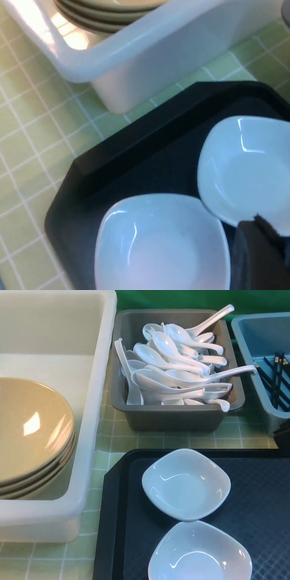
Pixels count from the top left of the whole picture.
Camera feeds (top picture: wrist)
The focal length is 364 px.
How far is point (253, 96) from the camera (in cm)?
43.2
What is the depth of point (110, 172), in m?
0.405
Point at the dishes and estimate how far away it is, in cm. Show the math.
Location: (160, 242)
Endpoints: (96, 241), (226, 241)
Apparent span = 226 - 96 = 130 px
Real span ~ 12.7 cm
Distance = focal length * real span / apparent span = 364 * 12.7 / 130 = 35.6 cm
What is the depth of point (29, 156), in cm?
44.6
